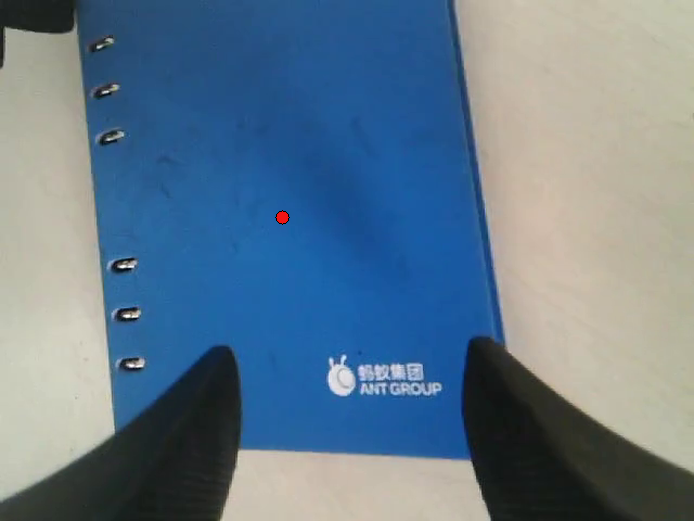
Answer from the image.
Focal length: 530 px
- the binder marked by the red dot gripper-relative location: 19 millimeters left; 18 millimeters up; 63 millimeters forward
